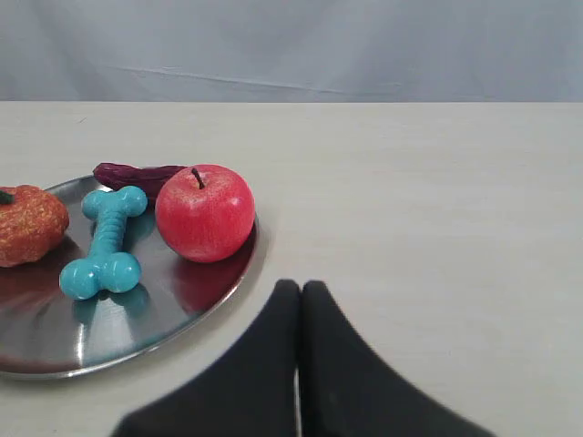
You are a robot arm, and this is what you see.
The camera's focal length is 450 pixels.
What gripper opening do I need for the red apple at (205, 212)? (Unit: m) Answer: About 0.08 m, judging by the image.
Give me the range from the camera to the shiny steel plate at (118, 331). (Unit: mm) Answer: Approximately 331 mm.
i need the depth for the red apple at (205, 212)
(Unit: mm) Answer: Somewhere near 350 mm.
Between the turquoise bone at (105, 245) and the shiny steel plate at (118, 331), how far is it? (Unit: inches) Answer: I'd say 3 in.
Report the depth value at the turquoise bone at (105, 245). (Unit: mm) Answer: Estimated at 378 mm.
